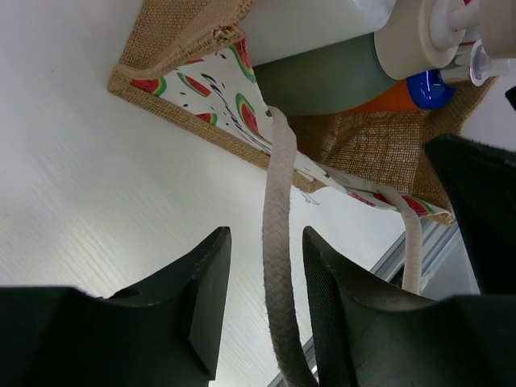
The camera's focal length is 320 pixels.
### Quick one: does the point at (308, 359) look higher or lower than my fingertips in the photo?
lower

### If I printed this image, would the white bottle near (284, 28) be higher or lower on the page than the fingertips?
higher

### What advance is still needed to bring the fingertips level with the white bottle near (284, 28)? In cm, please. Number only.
8.4

